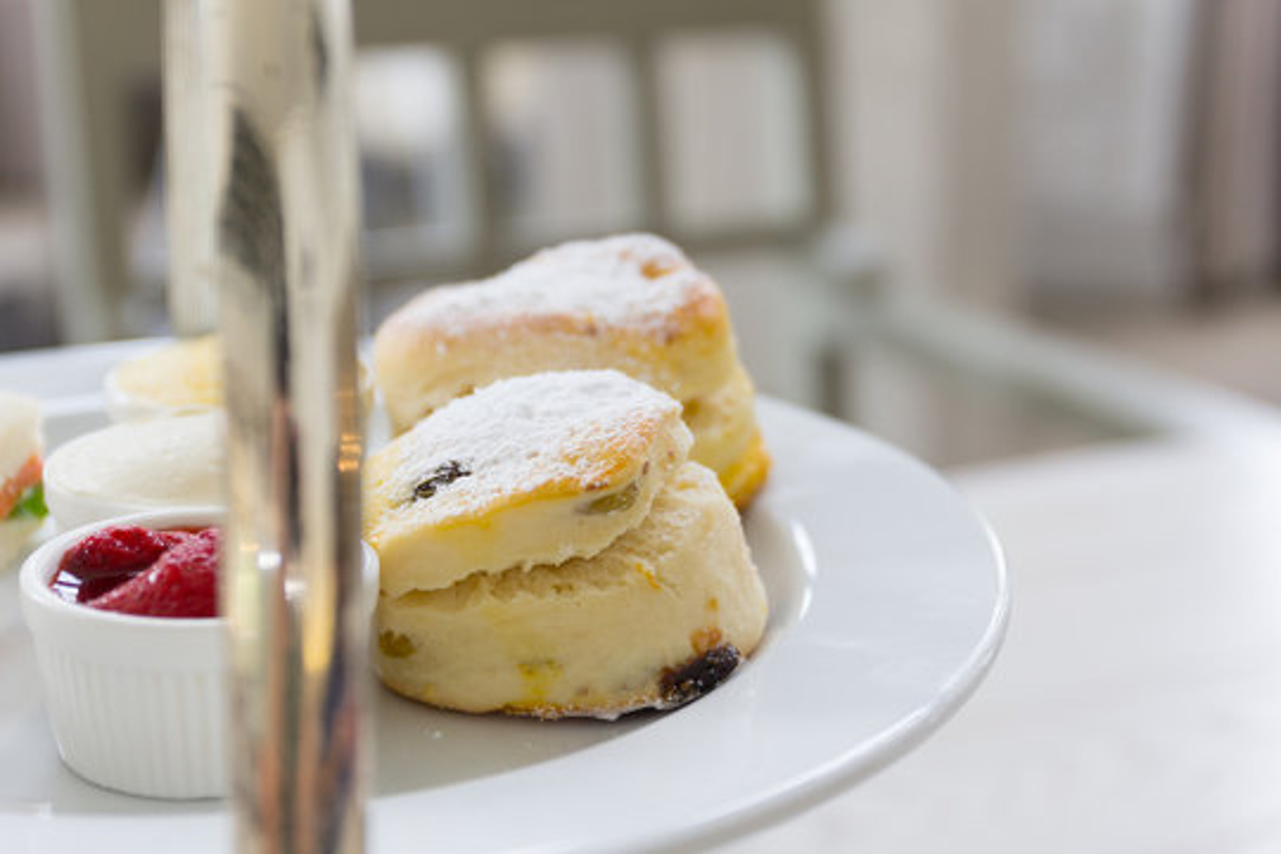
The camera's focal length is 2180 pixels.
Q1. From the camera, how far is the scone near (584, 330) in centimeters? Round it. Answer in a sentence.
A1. In this image, the depth of the scone near (584, 330) is roughly 40 centimetres.

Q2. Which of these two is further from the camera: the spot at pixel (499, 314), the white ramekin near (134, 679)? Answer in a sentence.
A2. Of the spot at pixel (499, 314) and the white ramekin near (134, 679), the camera is farther from the spot at pixel (499, 314).

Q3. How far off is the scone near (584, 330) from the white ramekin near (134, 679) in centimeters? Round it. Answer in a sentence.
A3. Between the white ramekin near (134, 679) and the scone near (584, 330), the distance is 11 centimetres.

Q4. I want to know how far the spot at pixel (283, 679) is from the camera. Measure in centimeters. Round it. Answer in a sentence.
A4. From where the picture was taken, the spot at pixel (283, 679) is about 23 centimetres away.

